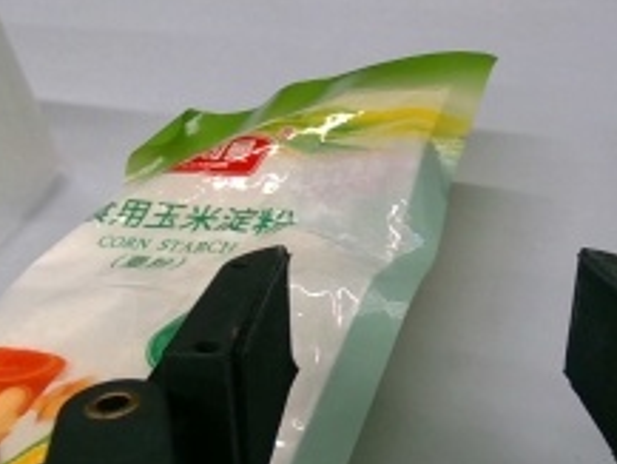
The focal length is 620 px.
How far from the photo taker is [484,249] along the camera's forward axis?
0.694 feet

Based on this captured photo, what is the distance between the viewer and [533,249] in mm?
208

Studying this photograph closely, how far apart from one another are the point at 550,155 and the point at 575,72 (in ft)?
0.213

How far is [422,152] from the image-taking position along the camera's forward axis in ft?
0.583

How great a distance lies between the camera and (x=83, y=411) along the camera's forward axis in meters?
0.067

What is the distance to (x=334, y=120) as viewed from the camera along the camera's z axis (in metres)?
0.201

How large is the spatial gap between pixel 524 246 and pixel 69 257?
0.482 ft

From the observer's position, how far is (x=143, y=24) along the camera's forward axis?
38.8 centimetres

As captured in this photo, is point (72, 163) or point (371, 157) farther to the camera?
point (72, 163)

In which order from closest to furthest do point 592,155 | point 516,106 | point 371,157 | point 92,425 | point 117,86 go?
1. point 92,425
2. point 371,157
3. point 592,155
4. point 516,106
5. point 117,86

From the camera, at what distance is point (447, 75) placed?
0.203m

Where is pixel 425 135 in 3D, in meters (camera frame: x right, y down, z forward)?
(0.035, -0.029, 0.183)

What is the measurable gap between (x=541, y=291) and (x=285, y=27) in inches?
9.01

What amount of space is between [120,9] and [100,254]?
266mm

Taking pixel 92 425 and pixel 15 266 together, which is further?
pixel 15 266

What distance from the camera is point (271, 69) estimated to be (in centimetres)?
32.5

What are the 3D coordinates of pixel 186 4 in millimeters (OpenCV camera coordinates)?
(-74, -139, 400)

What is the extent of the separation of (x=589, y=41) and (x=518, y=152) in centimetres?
9.9

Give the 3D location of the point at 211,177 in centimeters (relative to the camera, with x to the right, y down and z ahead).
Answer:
(-3.0, -1.7, 20.3)

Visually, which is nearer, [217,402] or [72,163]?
[217,402]

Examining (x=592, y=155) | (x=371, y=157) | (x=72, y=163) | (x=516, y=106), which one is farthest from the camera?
(x=72, y=163)

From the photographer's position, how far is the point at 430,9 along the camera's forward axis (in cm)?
34.8

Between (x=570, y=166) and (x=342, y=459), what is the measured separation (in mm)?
164
